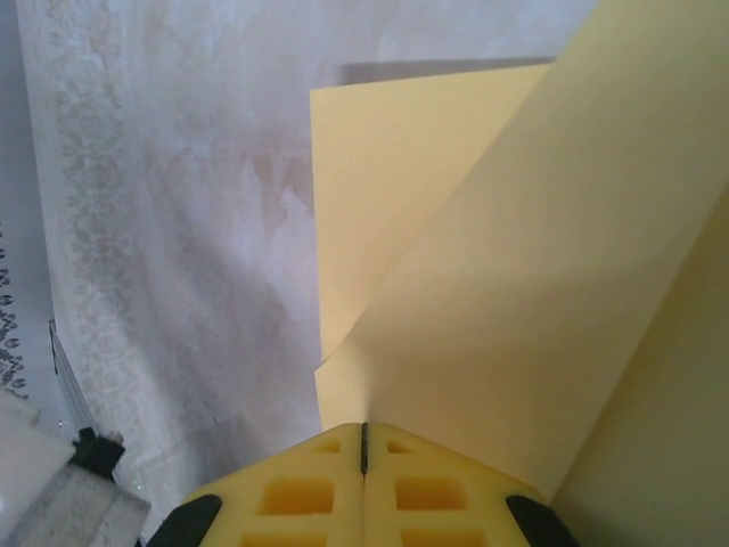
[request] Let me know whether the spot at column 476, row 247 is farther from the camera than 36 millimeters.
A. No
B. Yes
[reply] B. Yes
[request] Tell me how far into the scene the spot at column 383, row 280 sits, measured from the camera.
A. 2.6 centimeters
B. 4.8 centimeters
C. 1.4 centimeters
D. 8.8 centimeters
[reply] D. 8.8 centimeters
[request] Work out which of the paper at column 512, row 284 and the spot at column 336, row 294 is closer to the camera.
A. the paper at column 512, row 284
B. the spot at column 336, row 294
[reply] A. the paper at column 512, row 284
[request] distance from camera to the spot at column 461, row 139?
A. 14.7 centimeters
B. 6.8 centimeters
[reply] B. 6.8 centimeters
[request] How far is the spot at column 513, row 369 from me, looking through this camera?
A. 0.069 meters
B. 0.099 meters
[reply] A. 0.069 meters
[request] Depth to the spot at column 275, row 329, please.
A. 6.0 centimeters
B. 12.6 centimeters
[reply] B. 12.6 centimeters
